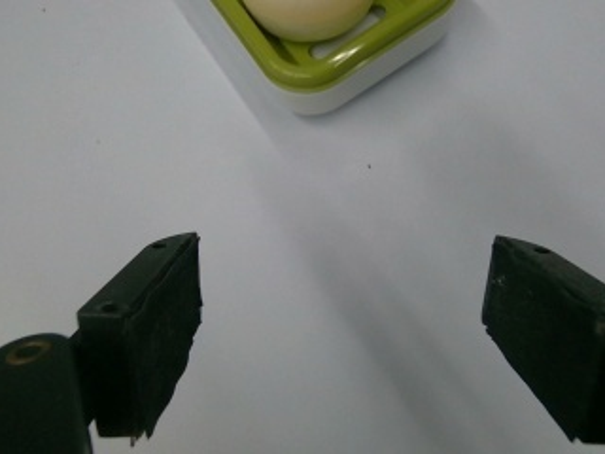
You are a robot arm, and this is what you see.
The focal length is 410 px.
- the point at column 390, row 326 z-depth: 17 cm.
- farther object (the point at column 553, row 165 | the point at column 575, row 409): The point at column 553, row 165.
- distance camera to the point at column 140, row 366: 7 cm.
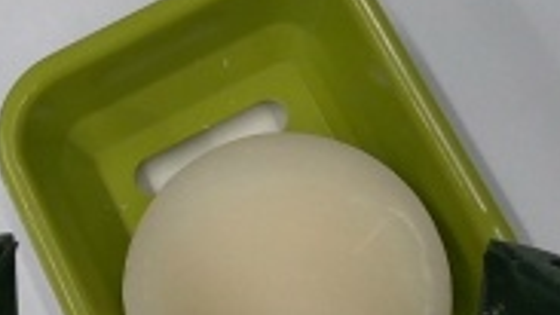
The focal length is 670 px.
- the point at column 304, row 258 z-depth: 13 cm.
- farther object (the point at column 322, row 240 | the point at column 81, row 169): The point at column 81, row 169.
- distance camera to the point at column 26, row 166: 14 cm.
